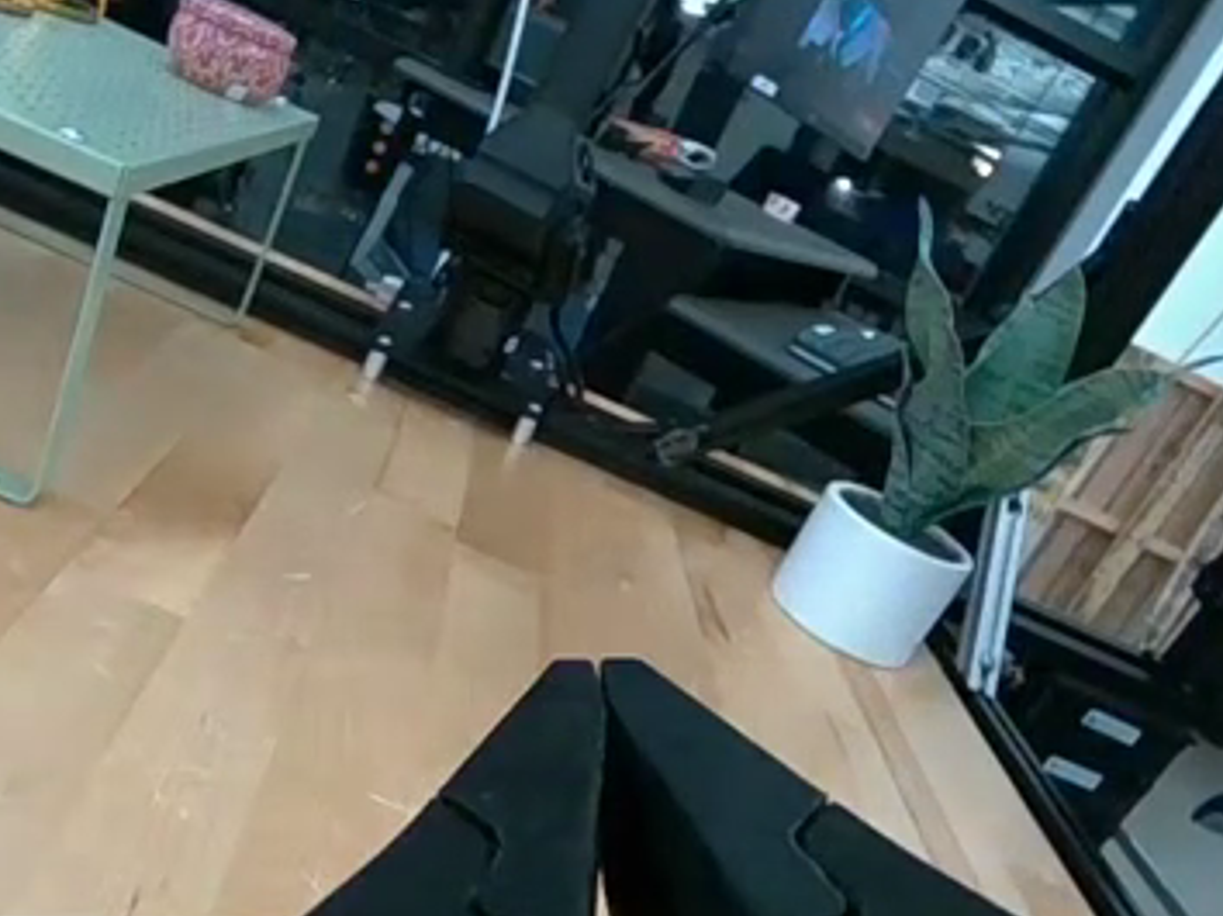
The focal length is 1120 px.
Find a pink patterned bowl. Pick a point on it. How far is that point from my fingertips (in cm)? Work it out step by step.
Where the fingertips would meet: pixel (590, 709), depth ~ 11.0 cm
Pink patterned bowl: pixel (226, 46), depth ~ 56.7 cm
Forward = object depth - fingertip depth = 56.7 - 11.0 = 45.7 cm
Right of the fingertips ~ -14.3 cm
Down from the fingertips ~ -25.6 cm
Straight-line distance = sqrt(forward**2 + right**2 + down**2) = sqrt(45.7**2 + (-14.3)**2 + (-25.6)**2) = 54.3 cm
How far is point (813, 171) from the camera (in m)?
1.592
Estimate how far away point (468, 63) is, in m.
1.325
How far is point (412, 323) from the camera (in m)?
0.759
